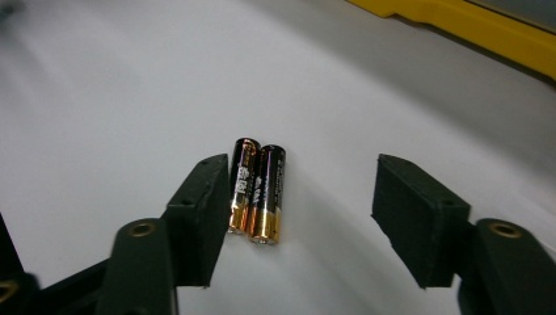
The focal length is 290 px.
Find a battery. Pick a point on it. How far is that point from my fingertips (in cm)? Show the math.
Where the fingertips would meet: at (299, 179), depth ≈ 11.2 cm
Battery: at (262, 231), depth ≈ 12.7 cm
Ahead = object depth − fingertip depth = 12.7 − 11.2 = 1.5 cm
Right of the fingertips ≈ -1.5 cm
Down from the fingertips ≈ 2.4 cm
Distance = √(ahead² + right² + down²) = √(1.5² + (-1.5)² + 2.4²) = 3.2 cm
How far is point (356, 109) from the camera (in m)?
0.17
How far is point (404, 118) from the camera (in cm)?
16.4
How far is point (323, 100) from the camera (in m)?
0.17
